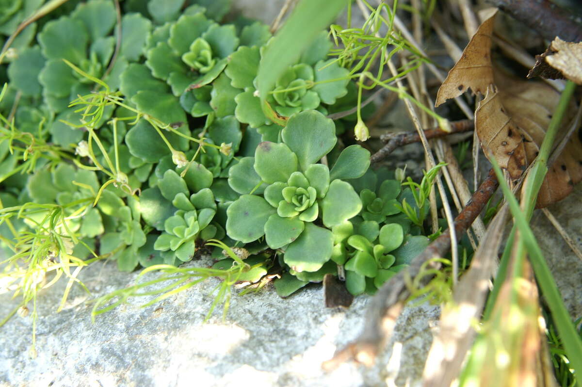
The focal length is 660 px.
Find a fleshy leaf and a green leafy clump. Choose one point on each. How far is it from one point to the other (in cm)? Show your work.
Fleshy leaf: at (309, 137), depth ~ 17.2 cm
Green leafy clump: at (294, 193), depth ~ 17.0 cm
Difference across the image ~ 1.5 cm
Depth difference = 17.2 - 17.0 = 0.2 cm
Total distance = sqrt(difference across the image**2 + depth difference**2) = sqrt(1.5**2 + 0.2**2) = 1.5 cm
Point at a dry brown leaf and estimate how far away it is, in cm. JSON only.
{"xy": [471, 66], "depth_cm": 18.0}
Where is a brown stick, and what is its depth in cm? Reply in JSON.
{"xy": [400, 290], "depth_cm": 14.3}
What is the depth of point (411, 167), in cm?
20.0
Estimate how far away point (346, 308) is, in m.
0.160
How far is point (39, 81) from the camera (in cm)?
21.3
